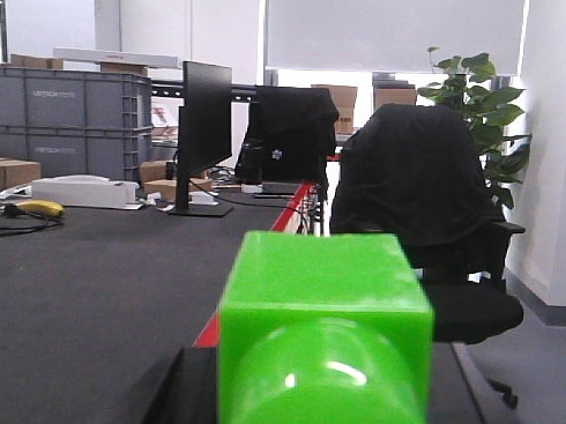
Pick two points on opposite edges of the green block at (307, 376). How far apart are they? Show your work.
Real size ≈ 3.2 cm
Opposite edges: (217, 376), (430, 376)
Apparent size = 430 − 217 = 213 px
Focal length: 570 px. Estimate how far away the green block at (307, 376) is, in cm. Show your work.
Distance = focal length × real size ÷ apparent size = 570 × 3.2 ÷ 213 = 8.6 cm
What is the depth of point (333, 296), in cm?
8.6
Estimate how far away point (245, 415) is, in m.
0.074
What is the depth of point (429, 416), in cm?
8.6
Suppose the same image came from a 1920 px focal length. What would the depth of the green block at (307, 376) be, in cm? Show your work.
Distance = focal length × real size ÷ apparent size = 1920 × 3.2 ÷ 213 = 28.8 cm
